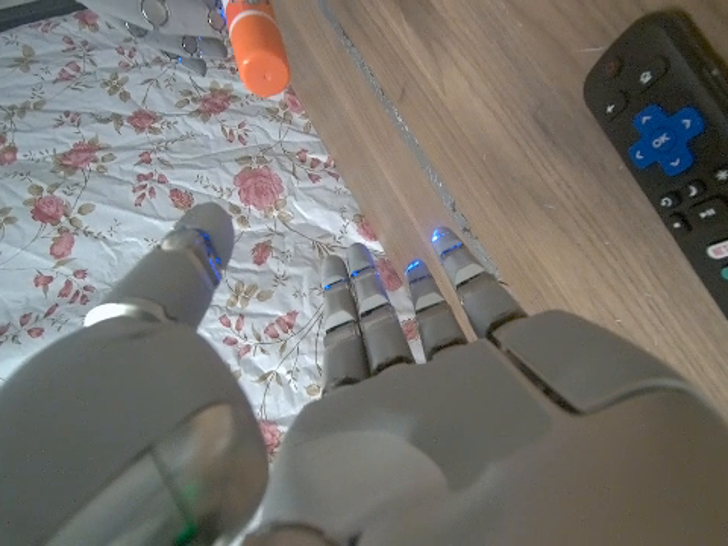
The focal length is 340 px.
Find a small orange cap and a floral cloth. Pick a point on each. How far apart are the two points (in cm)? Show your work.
Small orange cap: at (255, 37), depth ≈ 18.5 cm
Floral cloth: at (79, 138), depth ≈ 59.4 cm
Offset in the image plane ≈ 47.5 cm
Depth offset = 59.4 - 18.5 = 40.9 cm
Distance = sqrt(offset in the image plane^2 + depth offset^2) = sqrt(47.5^2 + 40.9^2) = 62.7 cm
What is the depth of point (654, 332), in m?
0.203
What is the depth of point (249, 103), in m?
0.653
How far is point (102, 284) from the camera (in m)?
0.531
